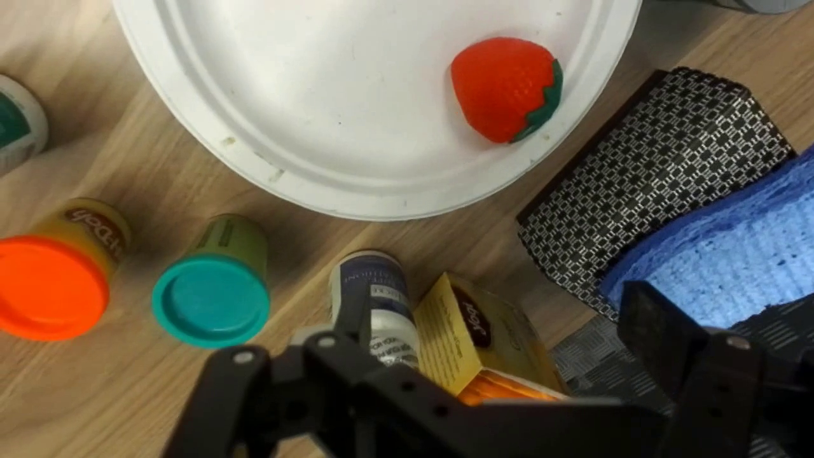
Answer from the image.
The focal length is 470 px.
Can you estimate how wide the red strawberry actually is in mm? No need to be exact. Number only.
47
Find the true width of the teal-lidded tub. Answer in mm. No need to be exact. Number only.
63
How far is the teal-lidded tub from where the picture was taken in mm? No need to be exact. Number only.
216
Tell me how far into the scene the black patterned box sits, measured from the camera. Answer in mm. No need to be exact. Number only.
207
